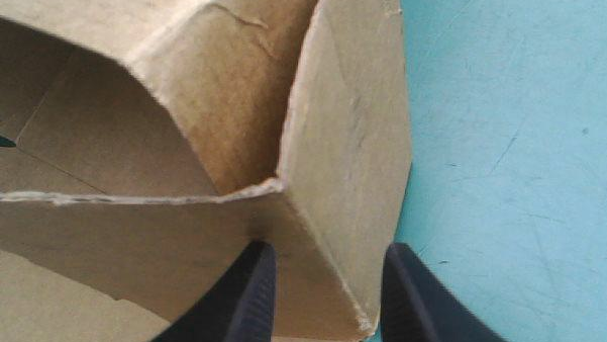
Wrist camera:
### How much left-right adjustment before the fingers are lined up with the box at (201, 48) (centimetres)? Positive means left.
2.7

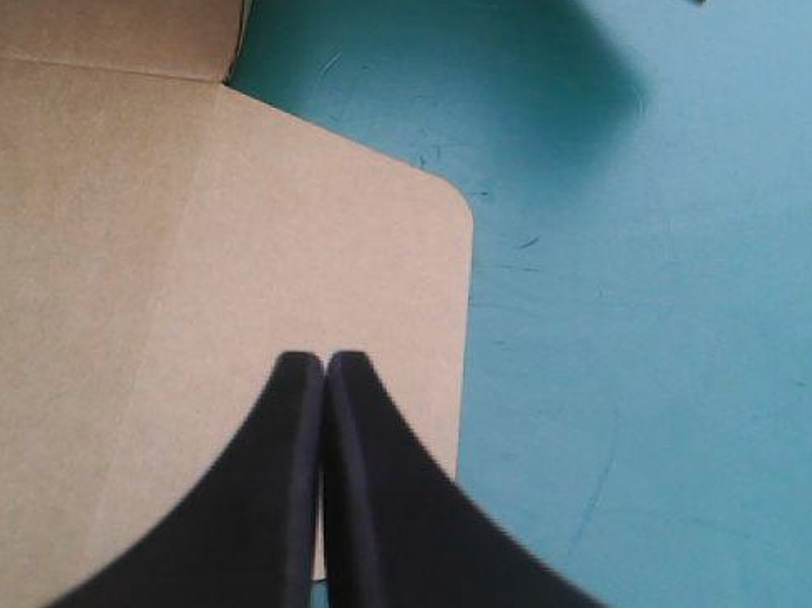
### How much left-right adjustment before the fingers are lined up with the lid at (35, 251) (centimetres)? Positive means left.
9.3

